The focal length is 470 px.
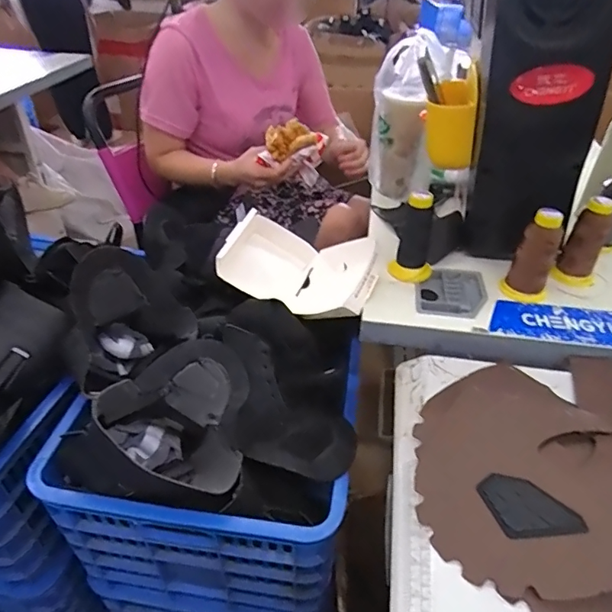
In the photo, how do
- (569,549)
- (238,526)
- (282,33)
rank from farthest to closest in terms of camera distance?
(282,33)
(238,526)
(569,549)

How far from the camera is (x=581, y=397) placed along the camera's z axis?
530 mm

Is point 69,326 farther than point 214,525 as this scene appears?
Yes

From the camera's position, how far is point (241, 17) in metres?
0.96

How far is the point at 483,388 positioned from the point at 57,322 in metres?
0.57

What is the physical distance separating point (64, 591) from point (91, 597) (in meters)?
0.06

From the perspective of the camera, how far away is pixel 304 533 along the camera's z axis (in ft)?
1.84

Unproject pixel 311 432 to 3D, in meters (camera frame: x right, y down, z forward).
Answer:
(0.008, 0.169, 0.634)

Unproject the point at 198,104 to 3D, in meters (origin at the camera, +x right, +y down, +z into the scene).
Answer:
(-0.213, -0.397, 0.935)

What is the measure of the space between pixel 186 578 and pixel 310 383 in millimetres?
350

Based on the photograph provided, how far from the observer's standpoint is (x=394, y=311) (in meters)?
0.62

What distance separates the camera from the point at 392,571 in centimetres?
41.8

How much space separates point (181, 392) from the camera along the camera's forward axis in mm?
599

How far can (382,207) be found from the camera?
2.784 feet

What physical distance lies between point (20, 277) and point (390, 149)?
642 millimetres

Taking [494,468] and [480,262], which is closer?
[494,468]

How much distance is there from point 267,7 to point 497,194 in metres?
0.63

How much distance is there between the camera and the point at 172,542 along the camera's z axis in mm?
632

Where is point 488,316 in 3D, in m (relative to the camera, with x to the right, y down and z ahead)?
(0.237, 0.013, 0.615)

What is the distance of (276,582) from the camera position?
2.163 feet

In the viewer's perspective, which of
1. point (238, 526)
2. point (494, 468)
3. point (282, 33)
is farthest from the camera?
point (282, 33)

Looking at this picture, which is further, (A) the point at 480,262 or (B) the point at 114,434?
(A) the point at 480,262

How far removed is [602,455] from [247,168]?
0.71 m
